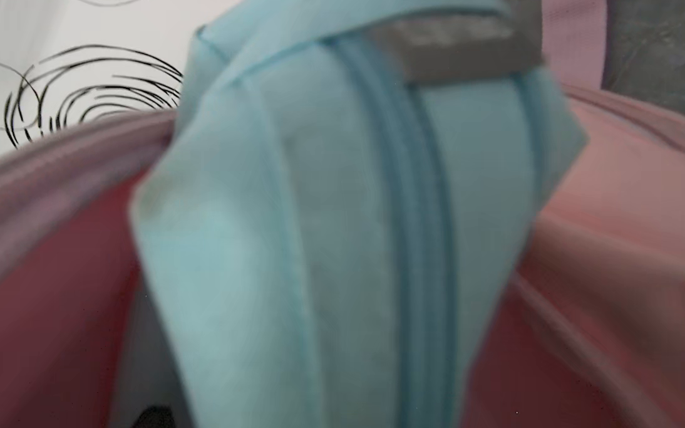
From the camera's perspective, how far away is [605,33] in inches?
7.81

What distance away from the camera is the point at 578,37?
205 mm

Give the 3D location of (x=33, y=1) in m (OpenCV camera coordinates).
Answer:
(-0.344, -0.222, 0.401)

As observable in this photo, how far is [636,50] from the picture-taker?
189mm

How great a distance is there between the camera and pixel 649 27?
0.617 ft

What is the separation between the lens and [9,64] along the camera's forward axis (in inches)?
17.72

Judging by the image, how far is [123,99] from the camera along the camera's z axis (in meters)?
0.536

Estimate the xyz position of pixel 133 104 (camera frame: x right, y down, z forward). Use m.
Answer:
(-0.300, -0.145, 0.548)

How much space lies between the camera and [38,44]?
0.442 metres

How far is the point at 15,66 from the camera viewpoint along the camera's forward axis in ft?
1.498

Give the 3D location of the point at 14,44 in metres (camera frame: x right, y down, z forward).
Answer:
(-0.395, -0.191, 0.433)

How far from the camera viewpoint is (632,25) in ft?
0.631
